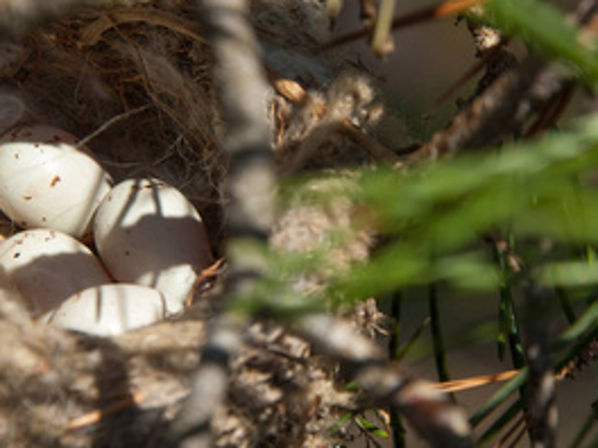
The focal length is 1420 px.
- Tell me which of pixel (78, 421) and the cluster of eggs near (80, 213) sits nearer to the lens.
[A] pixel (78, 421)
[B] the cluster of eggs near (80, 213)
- [A] pixel (78, 421)
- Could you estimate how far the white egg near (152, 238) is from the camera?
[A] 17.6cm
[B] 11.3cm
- [A] 17.6cm
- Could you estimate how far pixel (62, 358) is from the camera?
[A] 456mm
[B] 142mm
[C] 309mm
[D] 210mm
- [B] 142mm
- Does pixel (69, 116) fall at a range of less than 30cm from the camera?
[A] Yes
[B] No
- [A] Yes
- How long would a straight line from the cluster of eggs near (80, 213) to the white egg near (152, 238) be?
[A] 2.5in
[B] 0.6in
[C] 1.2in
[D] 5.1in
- [B] 0.6in
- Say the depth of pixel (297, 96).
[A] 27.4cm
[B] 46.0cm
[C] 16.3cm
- [C] 16.3cm
